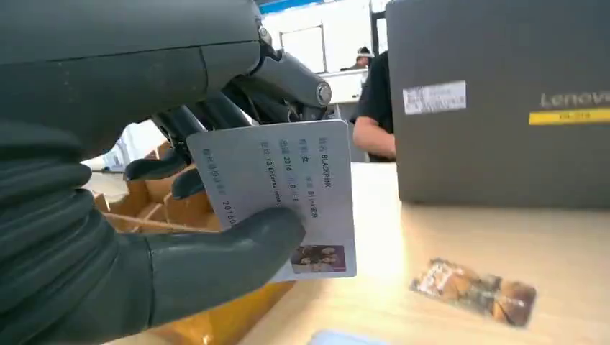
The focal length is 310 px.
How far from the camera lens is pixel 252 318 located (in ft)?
0.89

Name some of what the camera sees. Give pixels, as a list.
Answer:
- white card [284,195]

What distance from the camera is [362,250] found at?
363mm
